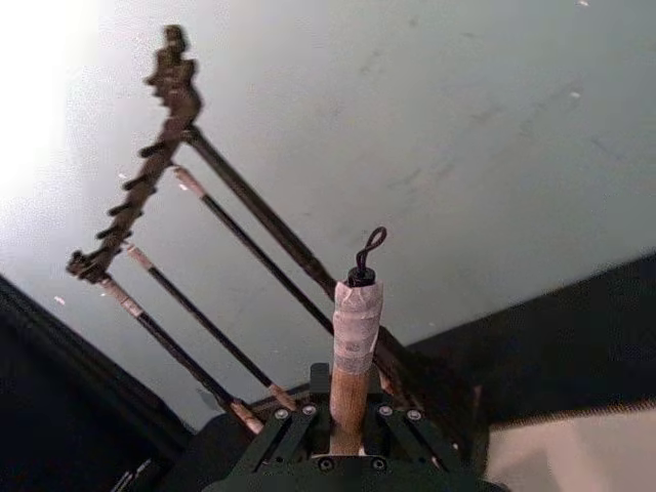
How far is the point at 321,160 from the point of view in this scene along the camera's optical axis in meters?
0.438

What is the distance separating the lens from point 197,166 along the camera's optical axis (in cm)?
52.0

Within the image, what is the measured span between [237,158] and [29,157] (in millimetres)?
434

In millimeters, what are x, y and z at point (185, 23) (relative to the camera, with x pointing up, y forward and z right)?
(230, 412, -145)

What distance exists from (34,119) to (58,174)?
0.093 meters

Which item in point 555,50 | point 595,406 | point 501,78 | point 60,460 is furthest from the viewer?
point 60,460

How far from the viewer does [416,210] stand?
42.5 centimetres

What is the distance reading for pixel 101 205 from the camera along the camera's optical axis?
66.0 cm

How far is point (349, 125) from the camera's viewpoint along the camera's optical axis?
1.321ft

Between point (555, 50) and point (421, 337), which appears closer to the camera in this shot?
point (555, 50)

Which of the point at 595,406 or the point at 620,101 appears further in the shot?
the point at 620,101

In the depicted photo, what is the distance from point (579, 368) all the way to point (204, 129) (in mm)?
448

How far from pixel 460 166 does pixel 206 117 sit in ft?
0.952

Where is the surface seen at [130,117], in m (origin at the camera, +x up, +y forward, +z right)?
(0.168, 0.521, -0.253)

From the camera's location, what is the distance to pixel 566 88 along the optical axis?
12.21 inches

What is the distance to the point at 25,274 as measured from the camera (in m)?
0.935

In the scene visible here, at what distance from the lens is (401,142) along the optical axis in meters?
0.390

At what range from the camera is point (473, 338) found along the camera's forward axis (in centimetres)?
44.4

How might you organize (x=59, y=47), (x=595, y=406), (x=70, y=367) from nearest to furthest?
(x=595, y=406) → (x=59, y=47) → (x=70, y=367)

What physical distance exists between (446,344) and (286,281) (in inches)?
10.61

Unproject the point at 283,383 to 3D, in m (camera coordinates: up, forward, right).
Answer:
(-0.253, 0.740, -0.077)

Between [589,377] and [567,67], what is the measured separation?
0.769 ft

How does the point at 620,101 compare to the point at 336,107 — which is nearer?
the point at 620,101
